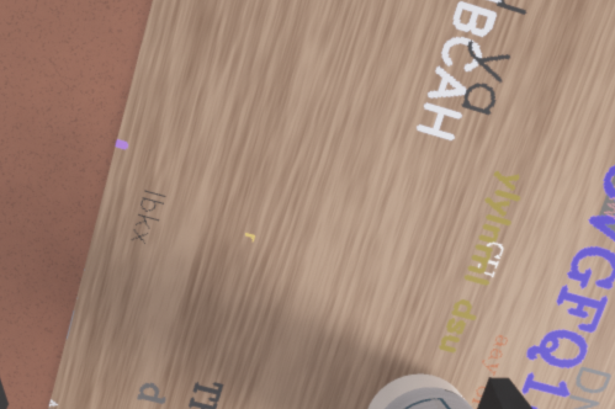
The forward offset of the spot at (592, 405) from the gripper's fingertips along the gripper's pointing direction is 12.3 cm.
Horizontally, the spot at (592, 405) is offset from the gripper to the right.
